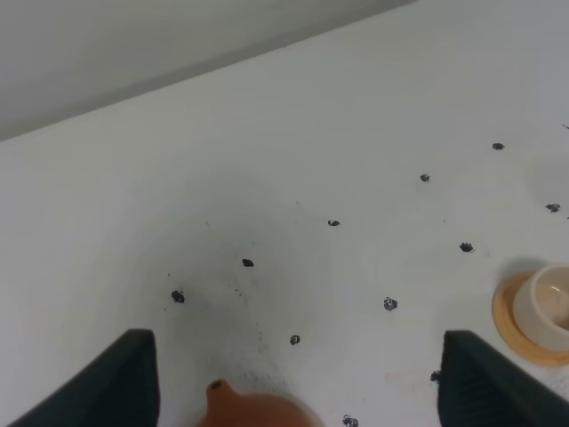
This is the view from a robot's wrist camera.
**Question:** Tell me how far into the scene the spot at (273, 63) sits, measured from the camera.
**Answer:** 53.5 cm.

**Question:** Estimate depth: the spot at (347, 37).
**Answer:** 55.2 cm.

**Question:** Camera distance of the spot at (349, 374)?
**Answer:** 37.9 cm.

**Question:** How far is the spot at (540, 73) beyond the spot at (158, 280) as seen from the camera?
**Answer:** 10.6 cm.

**Question:** depth of the spot at (318, 394)
**Answer:** 37.2 cm.

**Question:** Could you estimate how far the spot at (59, 16) is from the camera?
**Answer:** 46.0 cm.

